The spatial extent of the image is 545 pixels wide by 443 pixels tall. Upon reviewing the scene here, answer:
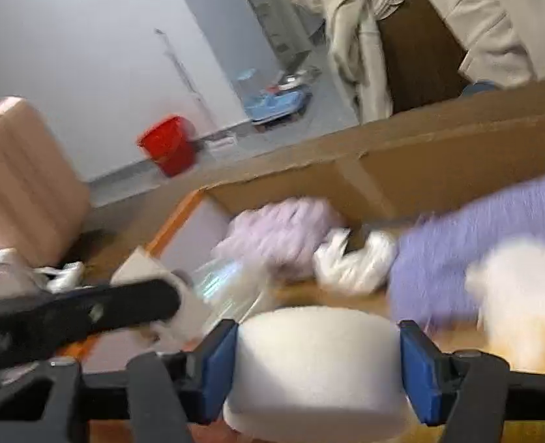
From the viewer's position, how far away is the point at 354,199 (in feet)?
1.224

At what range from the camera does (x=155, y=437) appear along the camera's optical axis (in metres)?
0.066

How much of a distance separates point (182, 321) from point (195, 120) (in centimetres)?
298.6

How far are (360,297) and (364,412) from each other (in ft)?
0.737

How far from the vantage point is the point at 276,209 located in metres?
0.389

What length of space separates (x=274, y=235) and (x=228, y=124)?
8.991 ft

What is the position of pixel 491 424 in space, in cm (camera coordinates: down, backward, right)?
(3.2, -6.5, 3.3)

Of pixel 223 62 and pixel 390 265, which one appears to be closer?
pixel 390 265

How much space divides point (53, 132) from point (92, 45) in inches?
34.06

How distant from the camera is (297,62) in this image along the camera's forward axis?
12.596 ft

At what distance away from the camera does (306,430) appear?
117 mm

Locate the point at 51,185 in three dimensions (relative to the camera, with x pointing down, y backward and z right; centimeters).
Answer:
(-4.9, -63.1, -31.2)

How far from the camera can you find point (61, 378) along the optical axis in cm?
8.3

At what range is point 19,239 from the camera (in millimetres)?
588

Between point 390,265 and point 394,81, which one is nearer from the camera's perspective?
point 390,265

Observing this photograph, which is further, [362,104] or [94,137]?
[94,137]

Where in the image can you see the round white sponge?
(317, 373)

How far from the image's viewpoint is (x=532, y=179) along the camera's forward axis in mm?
293
